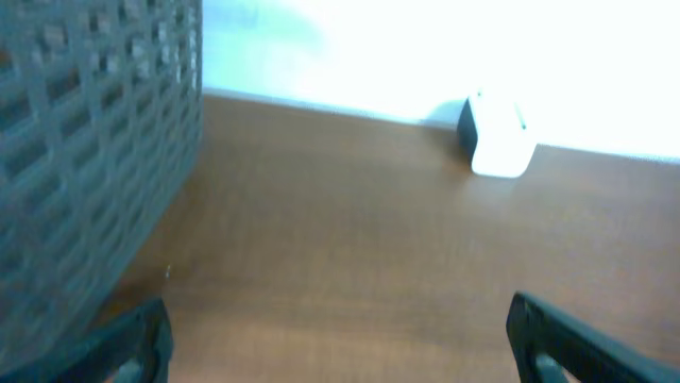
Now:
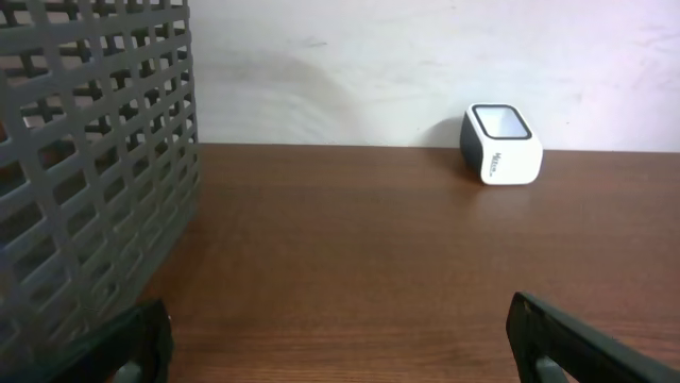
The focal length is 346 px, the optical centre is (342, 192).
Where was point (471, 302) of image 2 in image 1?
[443, 285]
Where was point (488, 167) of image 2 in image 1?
[479, 156]
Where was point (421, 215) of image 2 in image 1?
[410, 196]
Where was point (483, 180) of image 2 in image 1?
[473, 169]
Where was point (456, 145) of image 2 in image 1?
[453, 128]
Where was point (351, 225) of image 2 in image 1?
[343, 198]
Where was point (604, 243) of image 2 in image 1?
[571, 242]
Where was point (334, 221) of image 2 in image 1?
[327, 193]
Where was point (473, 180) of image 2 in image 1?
[464, 166]
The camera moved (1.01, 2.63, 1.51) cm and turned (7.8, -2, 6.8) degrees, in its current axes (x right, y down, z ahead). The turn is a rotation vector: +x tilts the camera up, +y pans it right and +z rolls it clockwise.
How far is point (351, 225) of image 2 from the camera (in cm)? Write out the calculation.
In image 1: (343, 198)
Lens distortion: small
Without the rotation = (343, 198) rotated by (-7.8, 2, -6.8) degrees = (359, 245)
Disparity in y = 245 - 225 = 20 px
Pixels from centre = 245 - 192 = 53 px
Depth = (focal length * move down - pixels from centre * move ahead) / disparity = (346 * 2.63 - 53 * 1.51) / 20 = (909.98 - 80.03) / 20 = 829.95 / 20 = 41.5 cm
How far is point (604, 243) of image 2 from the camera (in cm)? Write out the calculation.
In image 1: (571, 242)
Lens distortion: small
Without the rotation = (571, 242) rotated by (-7.8, 2, -6.8) degrees = (602, 263)
Disparity in y = 263 - 243 = 20 px
Pixels from centre = 263 - 192 = 71 px
Depth = (focal length * move down - pixels from centre * move ahead) / disparity = (346 * 2.63 - 71 * 1.51) / 20 = (909.98 - 107.21) / 20 = 802.77 / 20 = 40.1 cm
